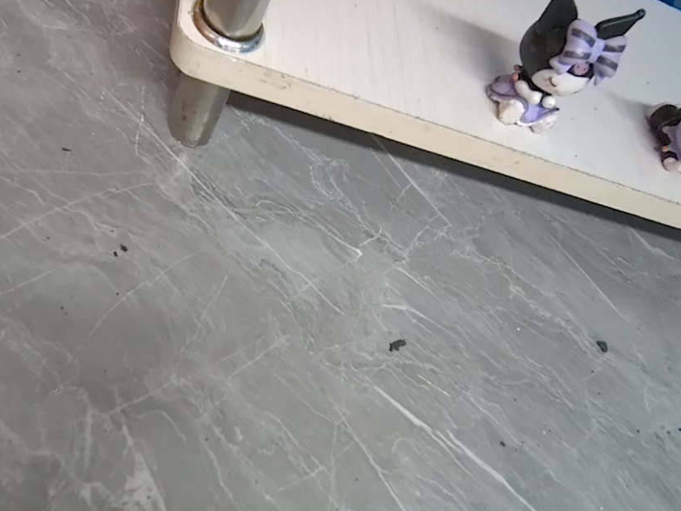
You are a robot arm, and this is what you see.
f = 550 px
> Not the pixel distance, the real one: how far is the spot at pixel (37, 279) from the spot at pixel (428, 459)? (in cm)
roughly 18.3 centimetres
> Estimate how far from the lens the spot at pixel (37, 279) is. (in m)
roughly 0.206 metres
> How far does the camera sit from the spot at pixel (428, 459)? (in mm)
roughly 257 millimetres
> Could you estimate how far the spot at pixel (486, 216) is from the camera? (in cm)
roughly 35.3 centimetres
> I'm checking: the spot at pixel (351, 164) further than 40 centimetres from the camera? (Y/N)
N
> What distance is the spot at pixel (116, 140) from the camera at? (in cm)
roughly 25.1 centimetres
